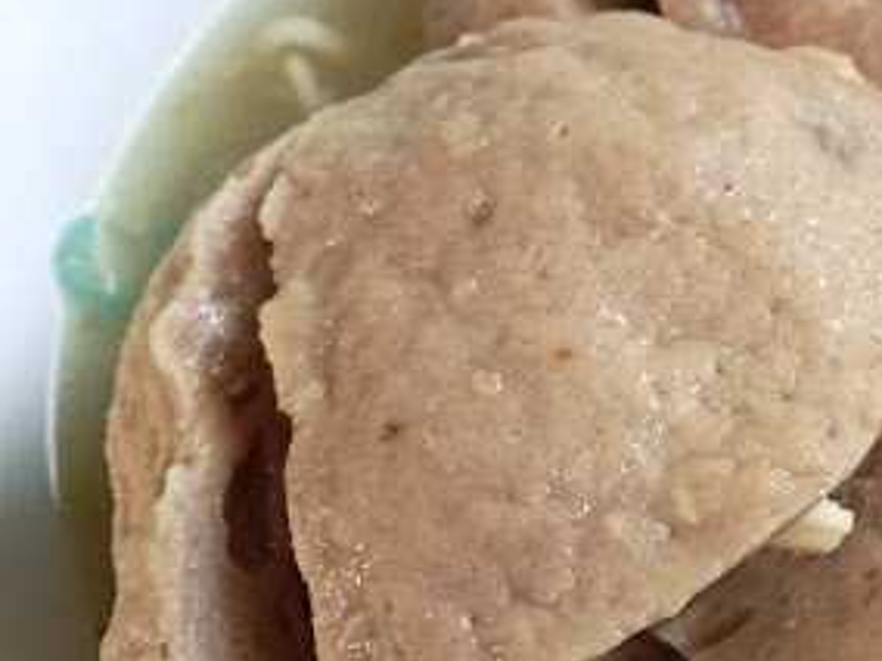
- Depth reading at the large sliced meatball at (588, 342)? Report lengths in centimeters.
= 38.4
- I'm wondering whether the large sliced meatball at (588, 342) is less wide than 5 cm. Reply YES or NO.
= NO
